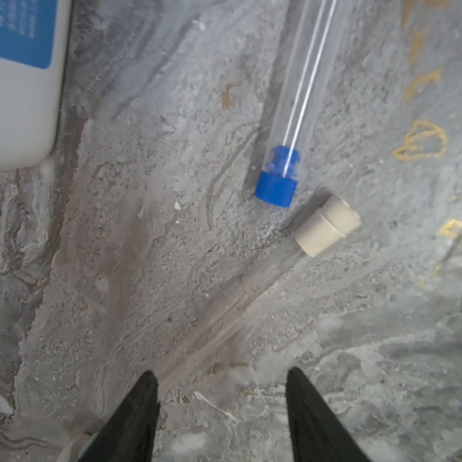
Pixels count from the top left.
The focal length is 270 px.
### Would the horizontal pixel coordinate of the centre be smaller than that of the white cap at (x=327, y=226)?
yes

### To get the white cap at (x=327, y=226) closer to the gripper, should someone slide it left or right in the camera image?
left

